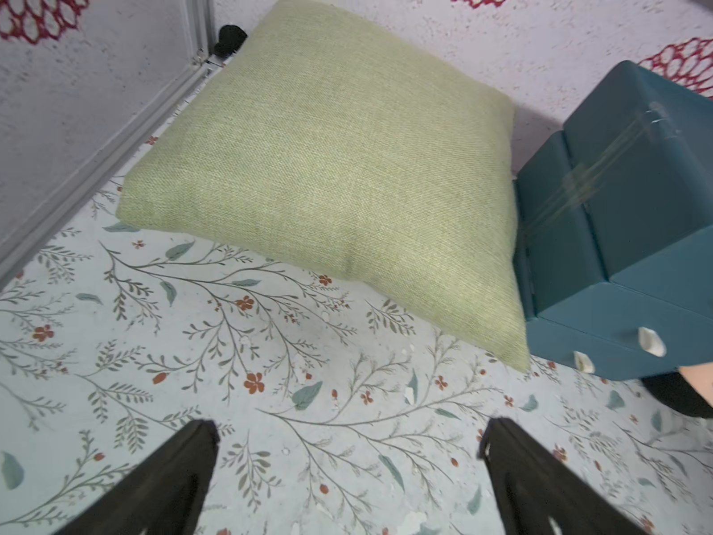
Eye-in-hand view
Operator: What's the z-distance of pixel (582, 503) from the camera? Tell me briefly.
Robot: Pixel (582, 503) sits about 62mm away.
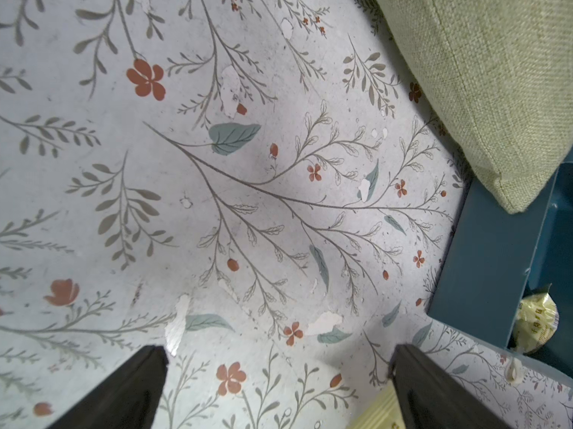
Operator: What's the z-distance of pixel (221, 55) from the camera? Tell me briefly.
Robot: Pixel (221, 55) sits about 146mm away.
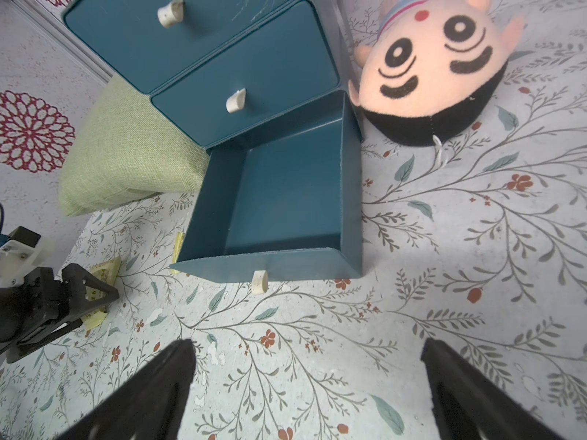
Operator: What's the z-distance of pixel (208, 296) from the camera? Tell me briefly.
Robot: Pixel (208, 296) sits about 310mm away.
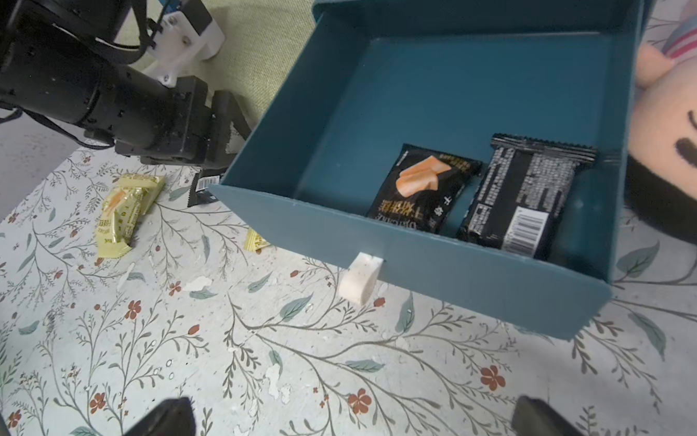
Operator: What's the z-distance of pixel (311, 363) from the camera? Tell me briefly.
Robot: Pixel (311, 363) sits about 264mm away.
